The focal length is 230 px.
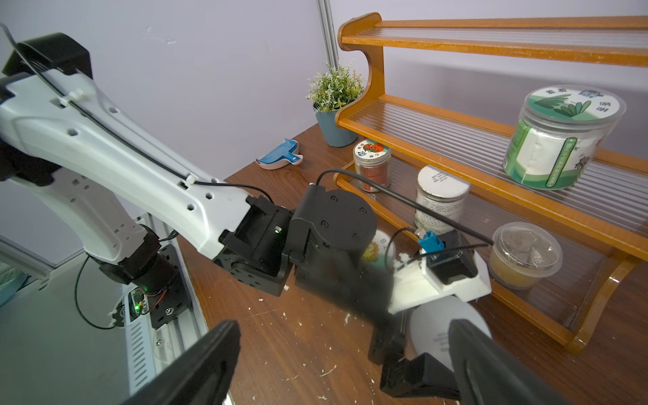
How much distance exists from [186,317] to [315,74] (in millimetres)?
762

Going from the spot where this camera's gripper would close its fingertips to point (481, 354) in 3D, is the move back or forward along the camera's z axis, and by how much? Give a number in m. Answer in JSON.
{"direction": "back", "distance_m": 0.028}

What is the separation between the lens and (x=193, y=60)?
59.1cm

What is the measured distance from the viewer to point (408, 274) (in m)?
0.222

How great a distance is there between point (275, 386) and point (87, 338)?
0.426 meters

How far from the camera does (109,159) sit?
18.9cm

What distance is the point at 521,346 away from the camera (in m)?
0.308

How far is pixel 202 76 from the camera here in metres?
0.616

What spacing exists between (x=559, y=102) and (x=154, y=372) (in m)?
0.675

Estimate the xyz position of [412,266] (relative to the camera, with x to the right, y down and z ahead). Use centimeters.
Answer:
(7.7, 5.7, 22.2)

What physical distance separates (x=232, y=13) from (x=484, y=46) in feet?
2.078

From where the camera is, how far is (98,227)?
35.2cm

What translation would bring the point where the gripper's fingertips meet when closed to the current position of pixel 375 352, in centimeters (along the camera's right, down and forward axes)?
(4.1, 9.0, 13.5)

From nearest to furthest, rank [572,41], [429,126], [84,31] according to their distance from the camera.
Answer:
[572,41] < [429,126] < [84,31]

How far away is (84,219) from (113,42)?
0.405 metres

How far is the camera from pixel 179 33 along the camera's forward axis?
21.78 inches

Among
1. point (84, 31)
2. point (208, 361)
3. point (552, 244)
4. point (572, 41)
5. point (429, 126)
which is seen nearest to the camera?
point (208, 361)

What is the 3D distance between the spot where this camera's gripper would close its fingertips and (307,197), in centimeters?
12.3

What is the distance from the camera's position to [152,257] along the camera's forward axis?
45.8 cm

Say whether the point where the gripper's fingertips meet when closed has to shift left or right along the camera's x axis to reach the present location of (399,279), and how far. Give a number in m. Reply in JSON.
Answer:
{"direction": "right", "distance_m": 0.067}

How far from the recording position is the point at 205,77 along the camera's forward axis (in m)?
0.620

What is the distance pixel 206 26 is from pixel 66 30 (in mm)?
262

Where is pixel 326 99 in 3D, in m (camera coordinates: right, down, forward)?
(-0.021, -0.261, 0.606)

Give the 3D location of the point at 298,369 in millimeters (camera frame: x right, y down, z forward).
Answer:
(-54, 234, 342)

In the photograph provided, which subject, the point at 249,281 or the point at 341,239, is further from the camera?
the point at 249,281

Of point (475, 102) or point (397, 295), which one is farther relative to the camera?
point (475, 102)

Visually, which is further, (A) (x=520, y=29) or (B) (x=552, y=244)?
(B) (x=552, y=244)
